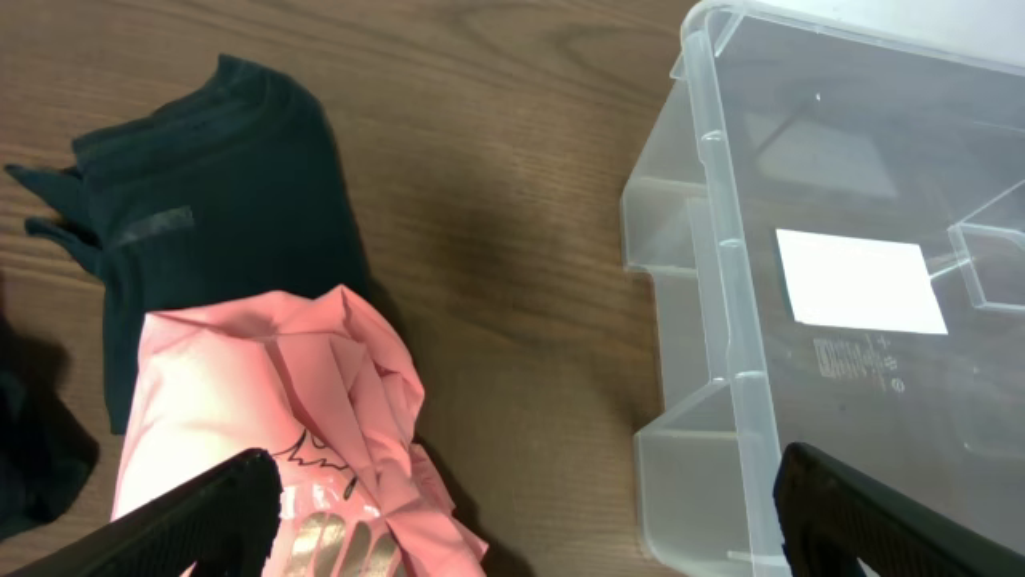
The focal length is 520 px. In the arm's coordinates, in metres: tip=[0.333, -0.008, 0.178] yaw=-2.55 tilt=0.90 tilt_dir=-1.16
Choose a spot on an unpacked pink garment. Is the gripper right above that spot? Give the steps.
Unpacked pink garment: at (279, 374)
Spot straight below the gripper: (440, 503)
Offset right in the picture ≈ -0.071 m
Offset up in the picture ≈ 0.047 m
Picture right, in the arm's axes = (cos(yaw), sin(yaw)) = (cos(-2.55), sin(-2.55)) = (-0.830, -0.558)
Picture up, in the arm's axes = (-sin(yaw), cos(yaw)) = (0.558, -0.830)
Move = offset right × picture right + offset up × picture up = -0.071 × (-0.830, -0.558) + 0.047 × (0.558, -0.830) = (0.085, 0.001) m
Goal = tip + move = (0.333, -0.008) + (0.085, 0.001) = (0.418, -0.007) m
Distance to move = √(0.085² + 0.001²) = 0.085 m
Lined up (within 0.02 m)? 0.085 ≥ 0.02, so no
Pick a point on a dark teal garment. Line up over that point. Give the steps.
Dark teal garment: at (200, 202)
Spot straight below the gripper: (440, 503)
Offset right in the picture ≈ -0.131 m
Offset up in the picture ≈ 0.140 m
Picture right, in the arm's axes = (cos(yaw), sin(yaw)) = (cos(-2.55), sin(-2.55)) = (-0.830, -0.558)
Picture up, in the arm's axes = (-sin(yaw), cos(yaw)) = (0.558, -0.830)
Move = offset right × picture right + offset up × picture up = -0.131 × (-0.830, -0.558) + 0.140 × (0.558, -0.830) = (0.187, -0.043) m
Goal = tip + move = (0.333, -0.008) + (0.187, -0.043) = (0.520, -0.051) m
Distance to move = √(0.187² + (-0.043)²) = 0.192 m
Already lined up (within 0.02 m)? 0.192 ≥ 0.02, so no
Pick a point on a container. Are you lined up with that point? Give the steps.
Container: at (838, 130)
Spot straight below the gripper: (440, 503)
Offset right in the picture ≈ 0.224 m
Offset up in the picture ≈ 0.211 m
Picture right, in the arm's axes = (cos(yaw), sin(yaw)) = (cos(-2.55), sin(-2.55)) = (-0.830, -0.558)
Picture up, in the arm's axes = (-sin(yaw), cos(yaw)) = (0.558, -0.830)
Move = offset right × picture right + offset up × picture up = 0.224 × (-0.830, -0.558) + 0.211 × (0.558, -0.830) = (-0.068, -0.300) m
Goal = tip + move = (0.333, -0.008) + (-0.068, -0.300) = (0.265, -0.308) m
Distance to move = √((-0.068)² + (-0.300)²) = 0.308 m
Lined up (within 0.02 m)? 0.308 ≥ 0.02, so no
